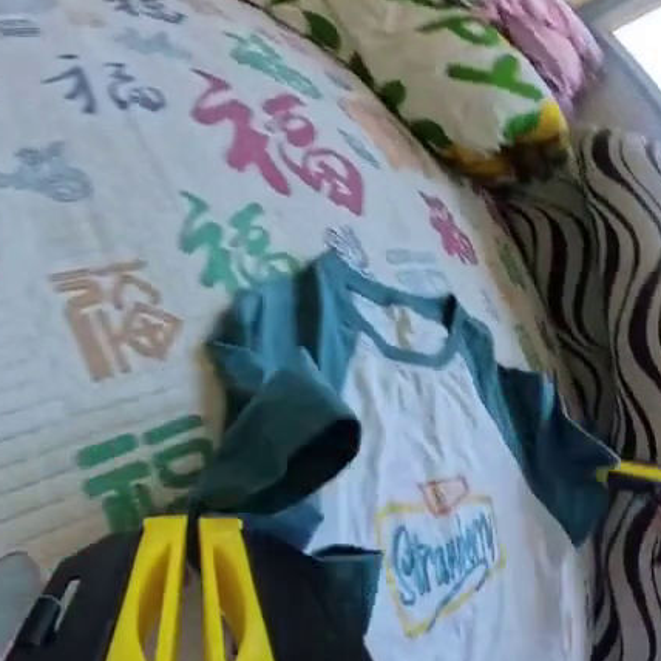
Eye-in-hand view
Operator: What's the distance to the surface at [164, 442] from the camera position?
Robot: 24.1 centimetres
Operator: What's the distance to the surface at [479, 623] from the camera position?
Robot: 36.8 centimetres
Operator: What's the distance to the surface at [342, 224] from the camera position?
Robot: 47.8 centimetres
Operator: What's the distance to the surface at [161, 377] from the camera position?
Robot: 26.0 centimetres
Operator: What's the distance to the surface at [320, 243] from the camera position?
Robot: 43.3 centimetres
